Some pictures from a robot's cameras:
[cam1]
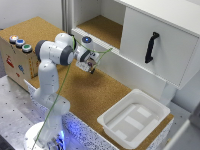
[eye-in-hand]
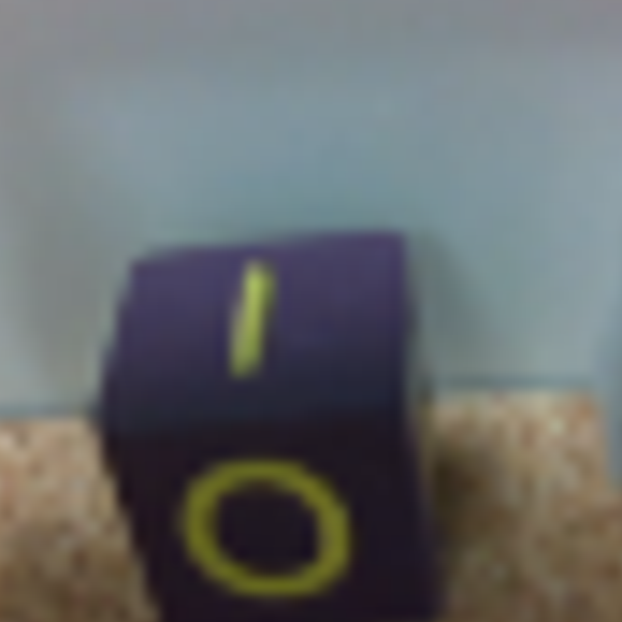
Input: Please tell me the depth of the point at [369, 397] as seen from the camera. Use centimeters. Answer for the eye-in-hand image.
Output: 16.2cm
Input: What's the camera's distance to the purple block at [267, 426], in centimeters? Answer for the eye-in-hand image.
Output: 16.3cm
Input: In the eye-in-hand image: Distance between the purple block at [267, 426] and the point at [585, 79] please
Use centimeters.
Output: 6.0cm
